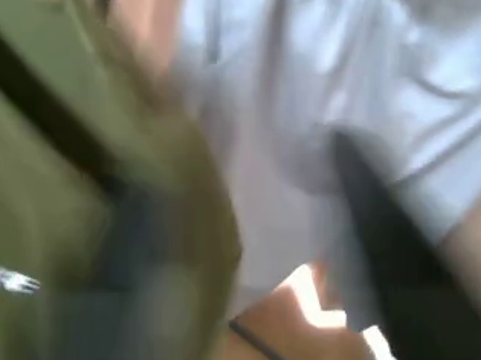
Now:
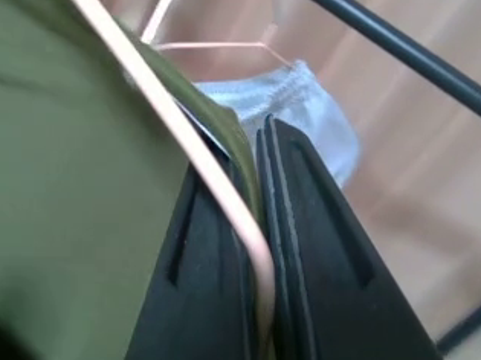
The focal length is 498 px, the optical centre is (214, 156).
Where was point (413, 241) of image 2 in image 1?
out of view
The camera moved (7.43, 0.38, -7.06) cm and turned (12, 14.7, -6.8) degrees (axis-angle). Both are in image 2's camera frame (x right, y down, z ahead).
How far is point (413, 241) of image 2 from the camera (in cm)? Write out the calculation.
Same point in image 1: out of view, so can't triangulate
Depth ≈ 72.5 cm
